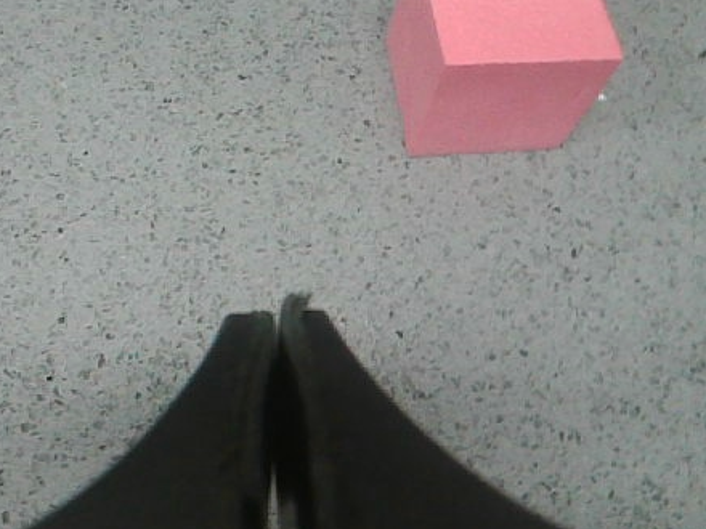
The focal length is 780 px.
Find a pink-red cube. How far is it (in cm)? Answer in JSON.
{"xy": [503, 42], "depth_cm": 25.7}
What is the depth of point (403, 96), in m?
0.302
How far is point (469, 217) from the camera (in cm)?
28.9
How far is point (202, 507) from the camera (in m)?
0.065
